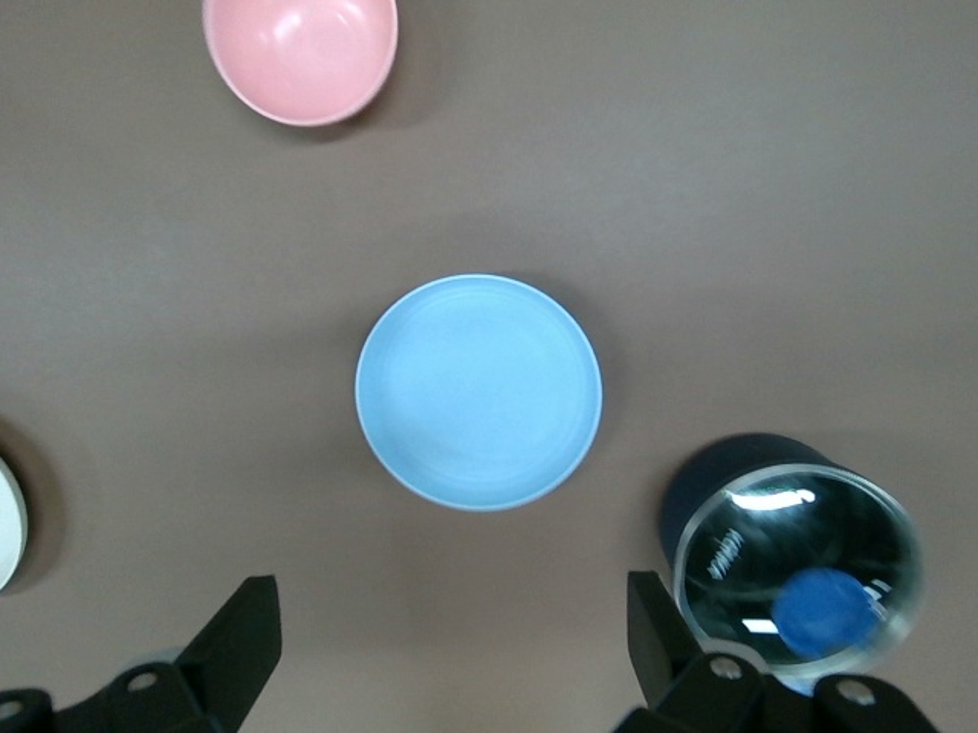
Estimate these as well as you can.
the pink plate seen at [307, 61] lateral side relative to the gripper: Left.
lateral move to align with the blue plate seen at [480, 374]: 4 mm to the right.
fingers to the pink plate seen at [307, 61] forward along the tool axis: 320 mm.
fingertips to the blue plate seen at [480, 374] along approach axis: 334 mm.
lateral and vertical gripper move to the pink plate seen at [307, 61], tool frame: 128 mm to the left and 261 mm up.
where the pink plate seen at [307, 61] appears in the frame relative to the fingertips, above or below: Above.
